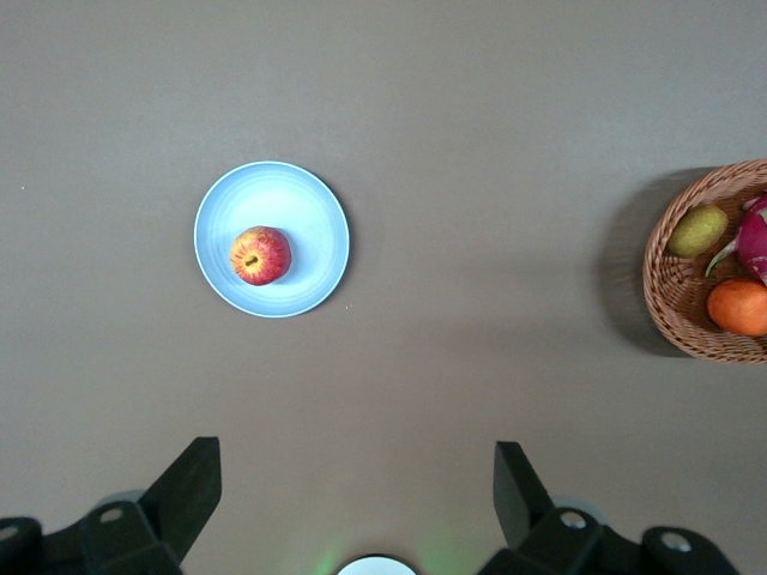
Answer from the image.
To back away from the apple, should the gripper move toward the right or left side of the image?
right
If you covered the half of the photo that doesn't show the apple, which half would stay visible, right or left?
left
